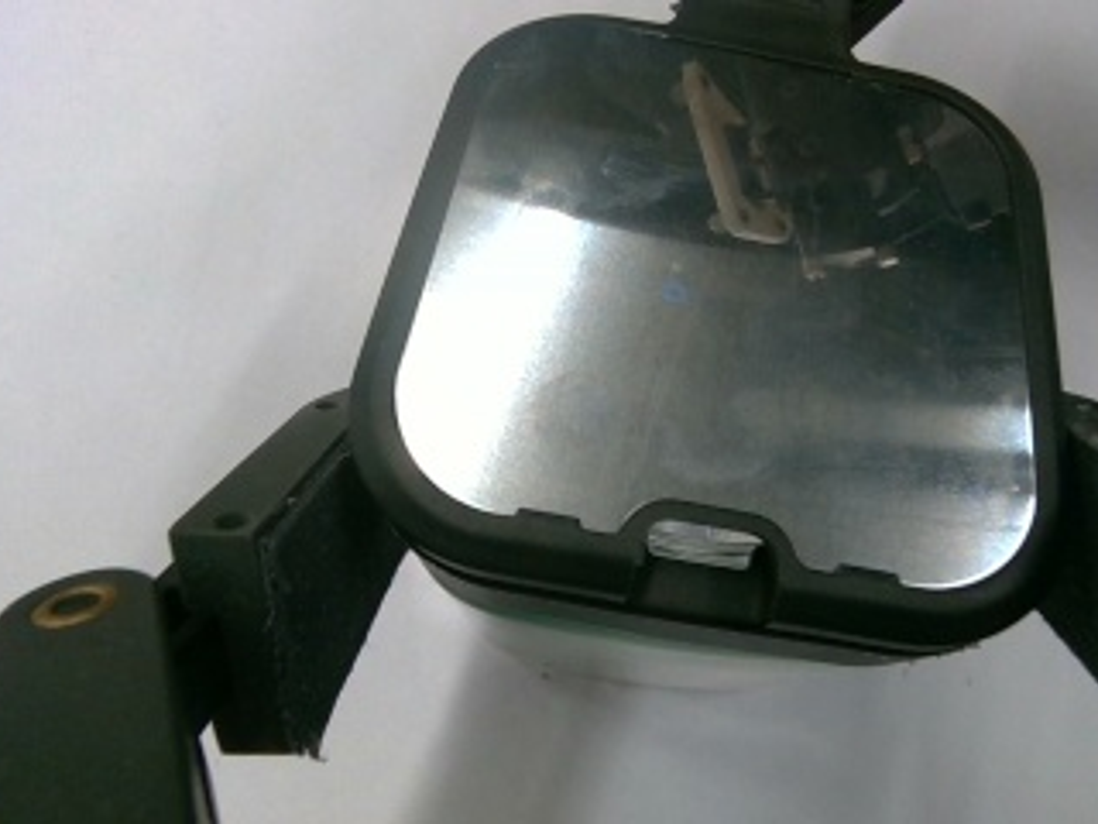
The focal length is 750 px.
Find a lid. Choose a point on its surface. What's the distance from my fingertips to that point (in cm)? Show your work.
Where the fingertips would meet: at (687, 425), depth ≈ 11.2 cm
Lid: at (708, 365), depth ≈ 7.4 cm
Ahead = object depth - fingertip depth = 7.4 - 11.2 = -3.8 cm
Right of the fingertips ≈ -0.1 cm
Down from the fingertips ≈ -0.7 cm
Straight-line distance = √(ahead² + right² + down²) = √((-3.8)² + (-0.1)² + (-0.7)²) = 3.9 cm
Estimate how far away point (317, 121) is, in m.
0.198
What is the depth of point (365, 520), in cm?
8.3
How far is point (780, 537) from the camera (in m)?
0.068
